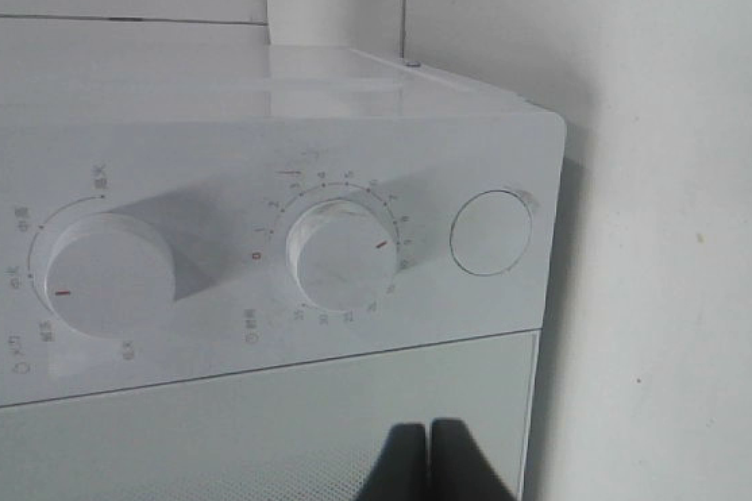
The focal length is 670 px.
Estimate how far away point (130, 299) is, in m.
0.213
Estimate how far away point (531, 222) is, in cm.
27.0
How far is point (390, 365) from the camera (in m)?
0.275
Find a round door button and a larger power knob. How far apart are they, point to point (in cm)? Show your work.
Round door button: pixel (490, 232), depth ≈ 26.6 cm
Larger power knob: pixel (340, 253), depth ≈ 23.0 cm
Difference across the image ≈ 5.6 cm
Depth difference = 26.6 - 23.0 = 3.6 cm
Distance = √(difference across the image² + depth difference²) = √(5.6² + 3.6²) = 6.7 cm
